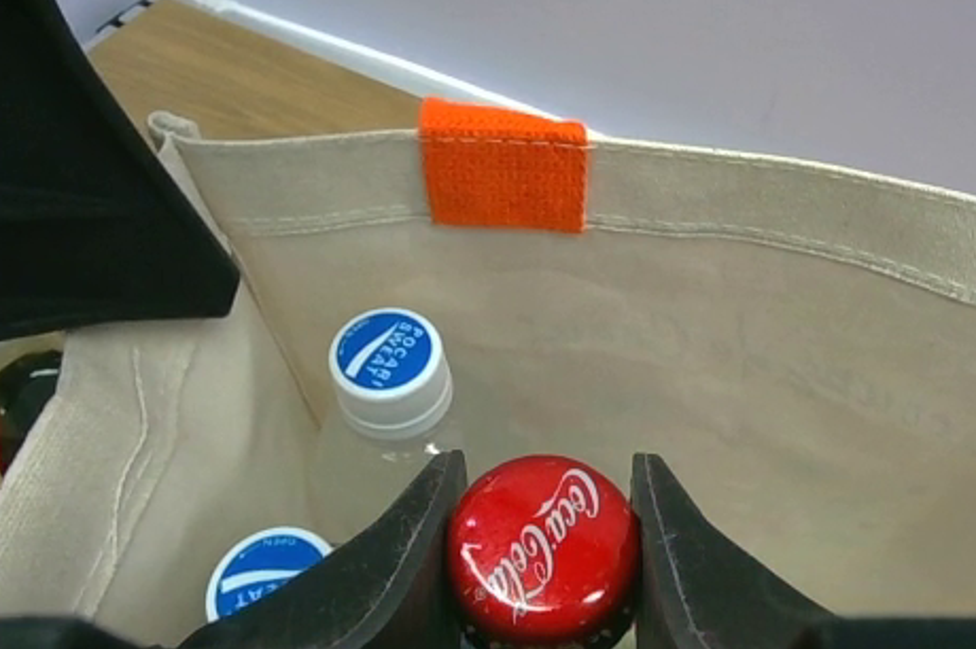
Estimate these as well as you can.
Query: Estimate the distance between the camera and the cap located at <389, 361>. Answer in centimetres.
Result: 21.1 cm.
Query: Before I do anything, I need to know how wide the cap located at <389, 361> is. Answer in centimetres.
Result: 2.8 cm.
Query: Find the distance between the canvas bag located at <957, 404> and the blue-capped bottle located at <389, 425>. Answer in centimetres.
Result: 15.7 cm.
